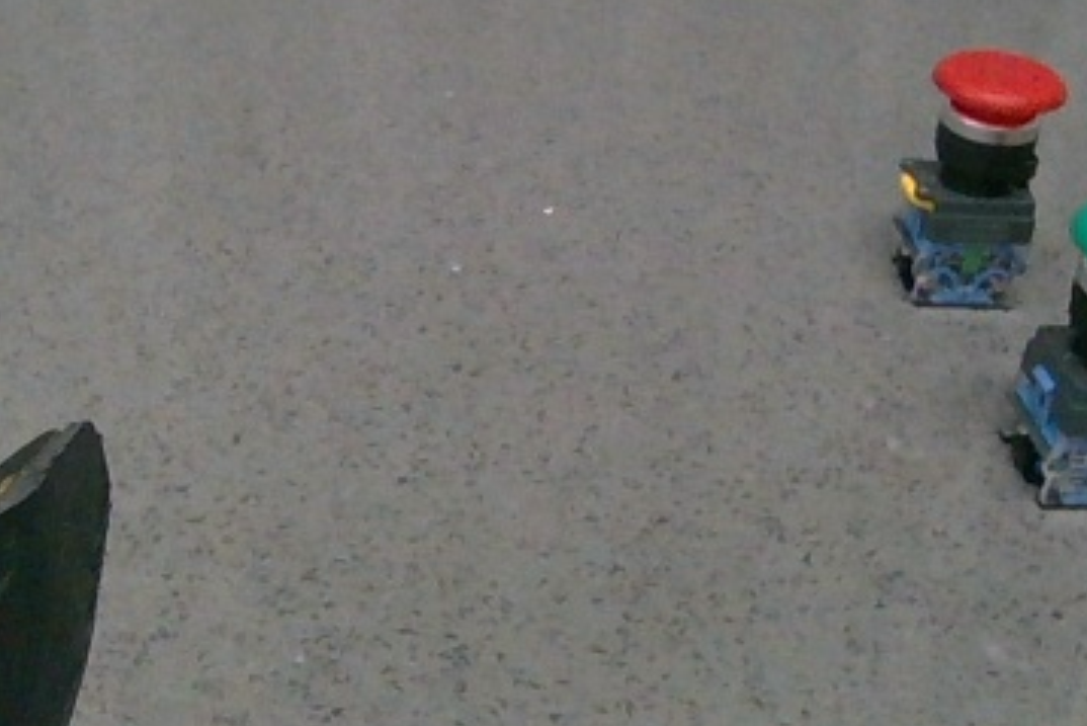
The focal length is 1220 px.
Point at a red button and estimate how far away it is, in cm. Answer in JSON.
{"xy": [1006, 89], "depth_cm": 35.1}
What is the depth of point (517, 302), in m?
0.387
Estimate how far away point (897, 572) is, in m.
0.288
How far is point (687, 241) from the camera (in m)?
0.420
